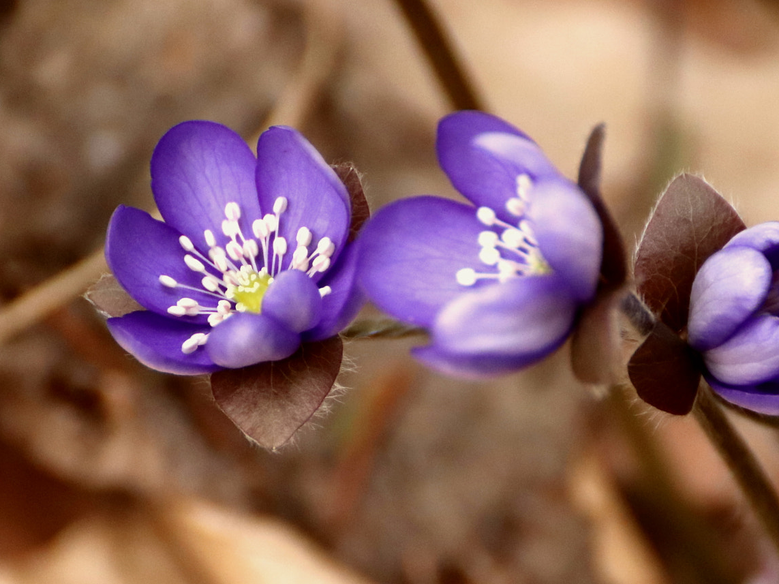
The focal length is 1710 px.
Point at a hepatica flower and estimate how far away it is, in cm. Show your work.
Location: (487, 253)
Edge pixels: (456, 373), (518, 131)
Size in pixels = √((518 − 456)² + (373 − 131)²) = 250 px
Real size ≈ 2.1 cm
Distance from the camera = focal length × real size ÷ size in pixels = 1710 × 2.1 ÷ 250 = 14.4 cm
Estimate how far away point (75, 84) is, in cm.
23.4
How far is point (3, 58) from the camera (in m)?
0.236
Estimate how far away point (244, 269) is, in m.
0.153
